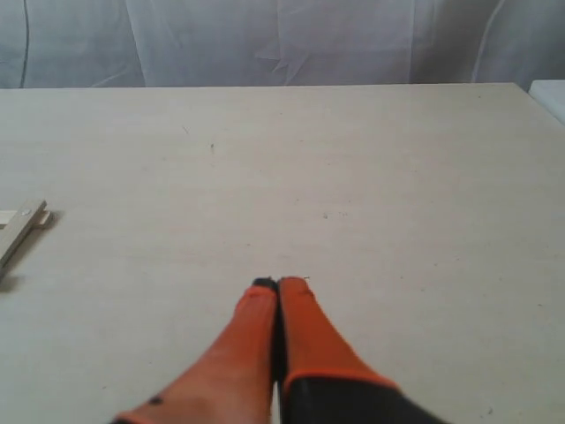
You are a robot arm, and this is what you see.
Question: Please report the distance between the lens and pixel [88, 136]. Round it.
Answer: Approximately 57 centimeters

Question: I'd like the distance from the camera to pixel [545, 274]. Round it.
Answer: Approximately 36 centimeters

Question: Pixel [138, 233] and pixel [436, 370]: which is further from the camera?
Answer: Pixel [138, 233]

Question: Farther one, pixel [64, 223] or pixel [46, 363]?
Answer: Pixel [64, 223]

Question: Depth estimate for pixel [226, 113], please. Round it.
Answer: Approximately 63 centimeters

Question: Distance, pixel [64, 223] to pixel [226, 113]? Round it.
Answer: Approximately 28 centimeters

